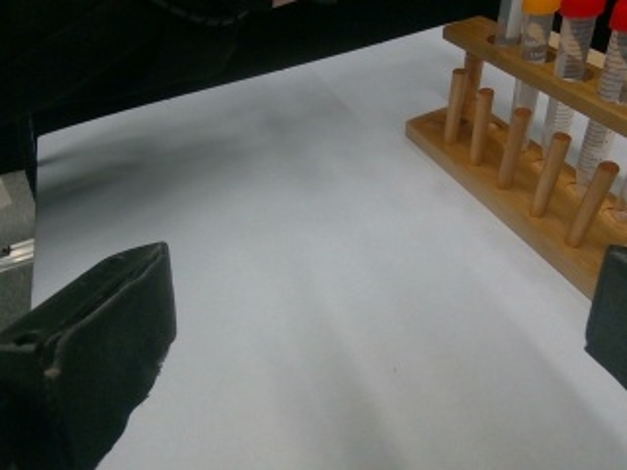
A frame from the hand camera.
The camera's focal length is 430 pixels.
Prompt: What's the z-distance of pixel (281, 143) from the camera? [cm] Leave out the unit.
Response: 37.5

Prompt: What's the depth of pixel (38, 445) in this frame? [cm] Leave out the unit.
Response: 5.7

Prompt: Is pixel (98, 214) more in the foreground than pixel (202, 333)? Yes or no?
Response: No.

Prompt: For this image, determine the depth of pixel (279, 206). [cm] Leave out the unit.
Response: 32.0

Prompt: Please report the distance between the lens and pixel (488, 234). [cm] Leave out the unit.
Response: 27.9

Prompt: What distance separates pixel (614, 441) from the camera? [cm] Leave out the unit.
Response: 18.5

